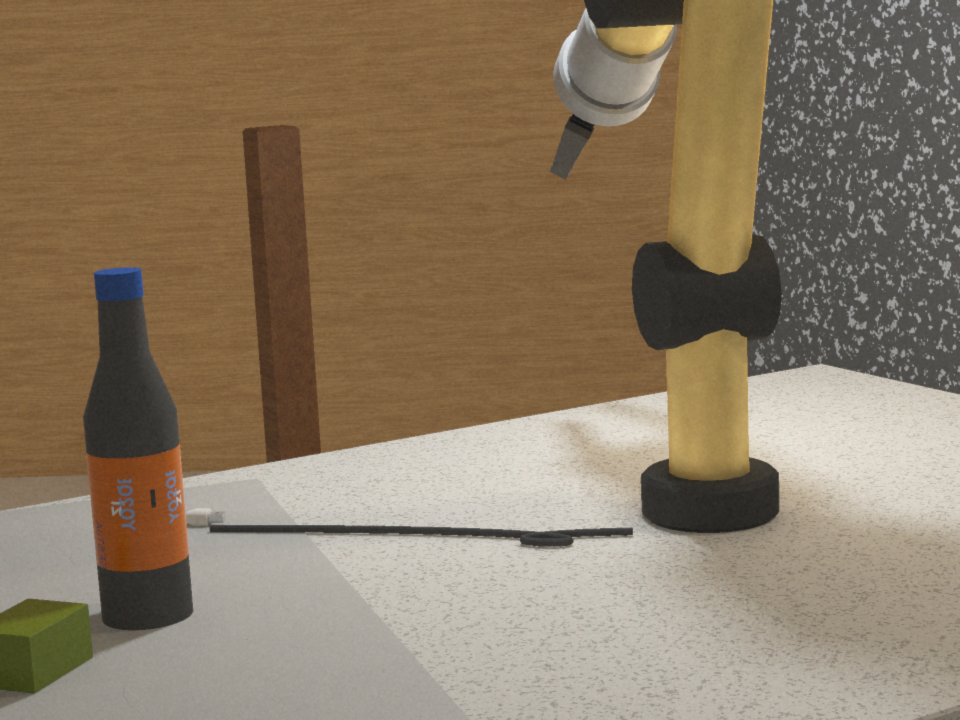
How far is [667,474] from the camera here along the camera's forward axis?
1339mm

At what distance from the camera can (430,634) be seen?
1.12 meters

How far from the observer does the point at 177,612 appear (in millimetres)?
1163

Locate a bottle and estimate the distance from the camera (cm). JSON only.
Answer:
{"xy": [134, 469], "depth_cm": 113.3}

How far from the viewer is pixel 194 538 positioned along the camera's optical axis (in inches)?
53.25

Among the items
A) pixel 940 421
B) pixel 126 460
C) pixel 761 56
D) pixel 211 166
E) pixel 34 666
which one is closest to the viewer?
pixel 34 666

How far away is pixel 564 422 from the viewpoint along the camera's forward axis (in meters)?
1.67

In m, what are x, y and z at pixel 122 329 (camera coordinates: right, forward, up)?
(-0.227, 1.130, 0.019)

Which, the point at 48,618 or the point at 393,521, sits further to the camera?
the point at 393,521

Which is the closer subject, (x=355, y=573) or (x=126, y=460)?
(x=126, y=460)

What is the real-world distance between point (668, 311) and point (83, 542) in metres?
0.48

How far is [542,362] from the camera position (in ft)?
15.72

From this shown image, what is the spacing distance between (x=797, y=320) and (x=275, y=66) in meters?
2.59

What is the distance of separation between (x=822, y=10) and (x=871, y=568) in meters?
1.21

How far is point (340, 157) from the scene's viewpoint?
4.71 meters

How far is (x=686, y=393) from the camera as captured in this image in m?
1.31

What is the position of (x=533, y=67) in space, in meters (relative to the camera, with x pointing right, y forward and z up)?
(0.139, 4.638, 0.763)

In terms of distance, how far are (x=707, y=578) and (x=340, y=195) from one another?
361.4 cm
